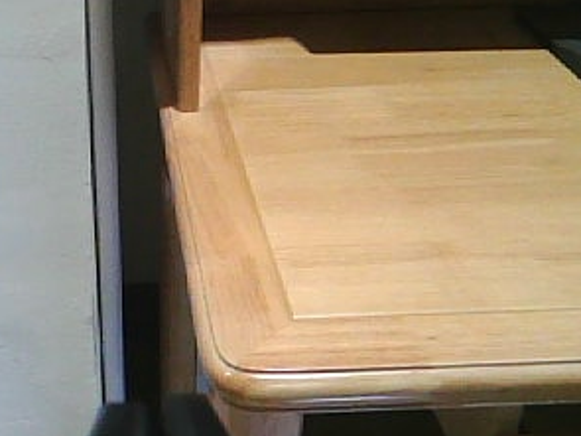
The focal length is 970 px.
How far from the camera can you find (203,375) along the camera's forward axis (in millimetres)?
449

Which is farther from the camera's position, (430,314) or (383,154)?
(383,154)

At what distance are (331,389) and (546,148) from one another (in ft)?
0.998

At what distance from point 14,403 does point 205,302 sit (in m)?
0.338

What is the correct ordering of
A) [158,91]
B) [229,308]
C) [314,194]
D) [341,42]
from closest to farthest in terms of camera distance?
[229,308], [314,194], [158,91], [341,42]

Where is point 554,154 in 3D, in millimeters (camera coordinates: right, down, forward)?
(168, -41, 665)

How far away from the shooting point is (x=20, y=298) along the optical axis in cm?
74.1

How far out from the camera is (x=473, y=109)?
72.7 cm

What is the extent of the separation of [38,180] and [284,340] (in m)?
0.305

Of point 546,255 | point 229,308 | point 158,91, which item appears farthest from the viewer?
point 158,91

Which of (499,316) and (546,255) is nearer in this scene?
(499,316)

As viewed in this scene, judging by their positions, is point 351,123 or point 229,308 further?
point 351,123

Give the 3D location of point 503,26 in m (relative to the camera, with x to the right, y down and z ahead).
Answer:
(0.182, -0.166, 0.887)

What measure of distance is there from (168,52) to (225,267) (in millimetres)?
239

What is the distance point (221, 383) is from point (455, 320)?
130mm

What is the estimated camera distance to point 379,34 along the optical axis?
2.822ft

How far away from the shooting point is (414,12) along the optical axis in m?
0.913

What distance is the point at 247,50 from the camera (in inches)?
32.09

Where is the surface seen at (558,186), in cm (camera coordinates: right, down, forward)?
(16.1, -1.9, 62.8)

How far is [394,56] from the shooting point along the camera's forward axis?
81.7 centimetres

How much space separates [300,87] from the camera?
0.749 m

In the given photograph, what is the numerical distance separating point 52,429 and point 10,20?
33.4 centimetres

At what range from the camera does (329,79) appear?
767 millimetres
